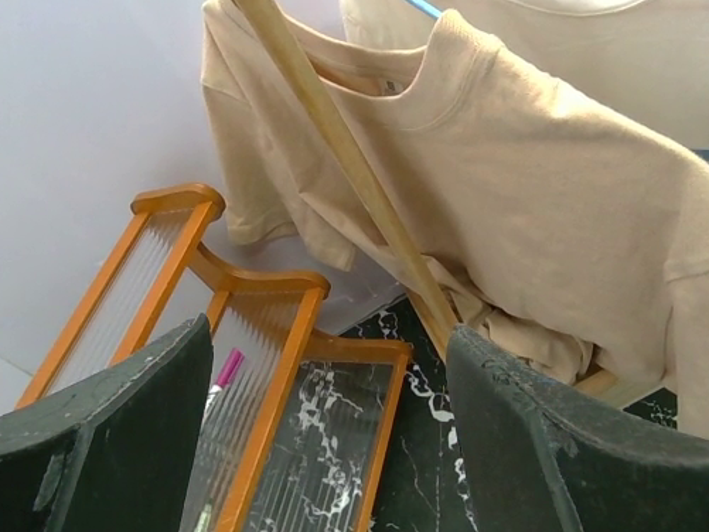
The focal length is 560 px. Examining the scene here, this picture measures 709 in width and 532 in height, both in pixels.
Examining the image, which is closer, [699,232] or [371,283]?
[699,232]

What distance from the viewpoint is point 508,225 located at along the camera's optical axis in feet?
1.098

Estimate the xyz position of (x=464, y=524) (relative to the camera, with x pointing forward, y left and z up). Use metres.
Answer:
(0.512, -0.101, -0.237)

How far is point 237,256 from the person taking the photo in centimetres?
62.9

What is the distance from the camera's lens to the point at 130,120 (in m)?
0.513

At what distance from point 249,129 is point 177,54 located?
0.298ft

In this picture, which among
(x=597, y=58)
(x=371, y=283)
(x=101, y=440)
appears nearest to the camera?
(x=101, y=440)

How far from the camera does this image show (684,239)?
0.228 metres

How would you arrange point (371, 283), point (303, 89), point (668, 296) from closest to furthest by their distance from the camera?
point (668, 296) → point (303, 89) → point (371, 283)

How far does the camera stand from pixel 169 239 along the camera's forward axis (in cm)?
49.4

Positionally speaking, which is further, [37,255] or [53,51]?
[37,255]

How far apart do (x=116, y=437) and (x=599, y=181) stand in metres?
0.227

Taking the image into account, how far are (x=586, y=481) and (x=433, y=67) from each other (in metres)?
0.234

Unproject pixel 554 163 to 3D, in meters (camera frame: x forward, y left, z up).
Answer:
(0.260, -0.092, 0.047)

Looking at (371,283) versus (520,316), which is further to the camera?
(371,283)

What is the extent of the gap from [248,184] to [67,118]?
0.177 metres

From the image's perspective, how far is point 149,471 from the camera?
0.100 meters

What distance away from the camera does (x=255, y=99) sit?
18.31 inches

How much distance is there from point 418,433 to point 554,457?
0.534 meters

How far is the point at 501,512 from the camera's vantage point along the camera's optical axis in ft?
0.326

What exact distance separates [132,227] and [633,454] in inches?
20.61

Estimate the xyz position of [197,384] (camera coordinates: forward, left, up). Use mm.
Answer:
(134, 38, -29)

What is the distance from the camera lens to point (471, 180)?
326mm
